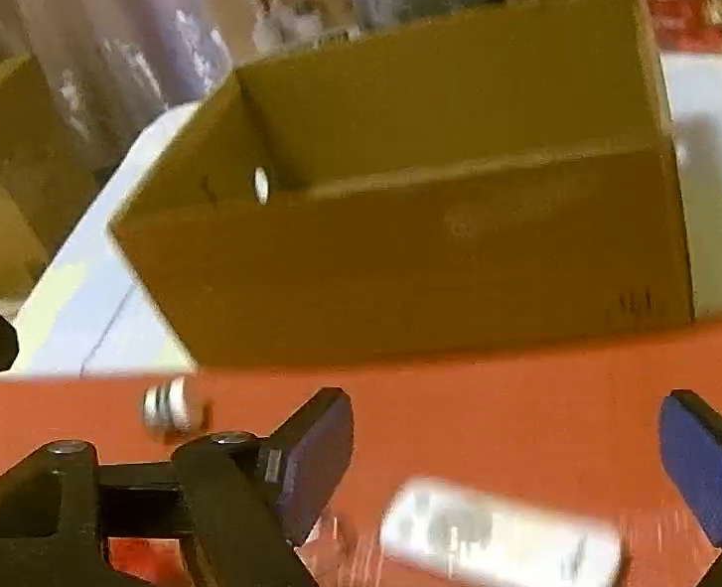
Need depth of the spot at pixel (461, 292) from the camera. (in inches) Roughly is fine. It's 16 inches away.
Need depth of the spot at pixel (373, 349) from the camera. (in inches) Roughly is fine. It's 18 inches away.
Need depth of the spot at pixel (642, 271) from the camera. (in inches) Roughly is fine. It's 14 inches away.
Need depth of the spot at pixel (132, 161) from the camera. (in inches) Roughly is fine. It's 33 inches away.
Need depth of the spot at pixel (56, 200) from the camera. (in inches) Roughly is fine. It's 53 inches away.
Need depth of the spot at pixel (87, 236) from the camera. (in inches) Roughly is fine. It's 29 inches away.
